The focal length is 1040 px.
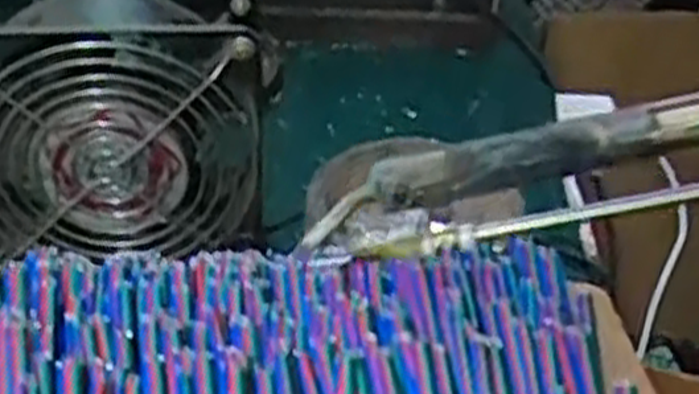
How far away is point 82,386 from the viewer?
0.269 m

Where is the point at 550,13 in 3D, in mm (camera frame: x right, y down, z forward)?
(161, -147, 847)

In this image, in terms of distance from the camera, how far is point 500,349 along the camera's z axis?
287 millimetres

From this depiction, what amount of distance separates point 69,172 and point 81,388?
0.146 metres

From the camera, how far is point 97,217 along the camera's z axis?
408 millimetres

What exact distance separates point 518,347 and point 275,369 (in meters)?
0.066

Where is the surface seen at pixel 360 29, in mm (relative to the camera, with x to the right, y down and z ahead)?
(6, -90, 564)

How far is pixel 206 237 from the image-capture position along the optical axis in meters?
0.420

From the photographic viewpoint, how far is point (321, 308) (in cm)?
29.0

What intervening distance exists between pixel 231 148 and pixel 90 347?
0.136 metres

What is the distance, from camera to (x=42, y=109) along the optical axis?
381 mm

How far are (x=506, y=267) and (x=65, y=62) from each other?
0.180 meters

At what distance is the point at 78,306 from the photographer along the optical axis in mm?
285

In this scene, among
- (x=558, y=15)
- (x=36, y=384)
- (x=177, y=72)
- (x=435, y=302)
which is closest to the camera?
(x=36, y=384)

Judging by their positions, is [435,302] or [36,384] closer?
[36,384]

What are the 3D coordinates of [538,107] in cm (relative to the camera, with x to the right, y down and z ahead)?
(9.5, -4.5, 53.0)

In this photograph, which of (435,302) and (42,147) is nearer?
(435,302)

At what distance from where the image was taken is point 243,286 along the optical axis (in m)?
0.297

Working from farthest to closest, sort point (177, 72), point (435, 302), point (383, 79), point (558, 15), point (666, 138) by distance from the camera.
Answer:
1. point (558, 15)
2. point (383, 79)
3. point (177, 72)
4. point (435, 302)
5. point (666, 138)

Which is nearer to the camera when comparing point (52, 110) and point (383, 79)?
point (52, 110)

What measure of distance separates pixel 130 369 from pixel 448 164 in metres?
0.102

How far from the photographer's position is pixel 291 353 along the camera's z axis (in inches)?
11.09

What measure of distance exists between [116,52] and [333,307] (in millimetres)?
146
